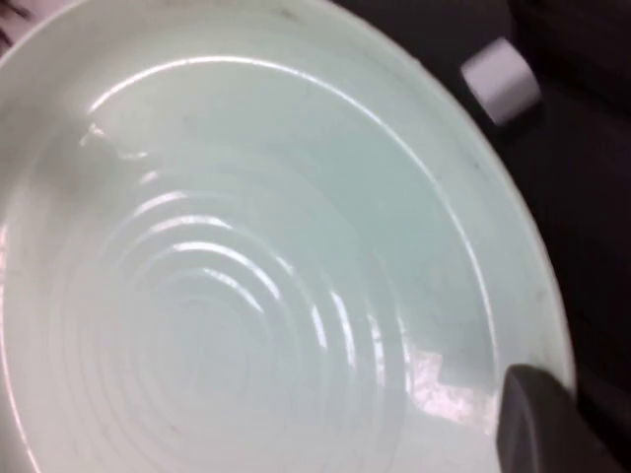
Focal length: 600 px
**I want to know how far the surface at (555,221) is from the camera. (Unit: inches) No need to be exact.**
15 inches

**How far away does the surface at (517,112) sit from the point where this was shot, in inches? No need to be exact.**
16 inches

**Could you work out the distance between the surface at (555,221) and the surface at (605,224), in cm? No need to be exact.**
3 centimetres

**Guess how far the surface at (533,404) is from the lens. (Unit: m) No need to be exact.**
0.10 metres

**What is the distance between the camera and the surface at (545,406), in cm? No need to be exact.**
10 centimetres

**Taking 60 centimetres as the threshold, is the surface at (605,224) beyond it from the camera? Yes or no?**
No

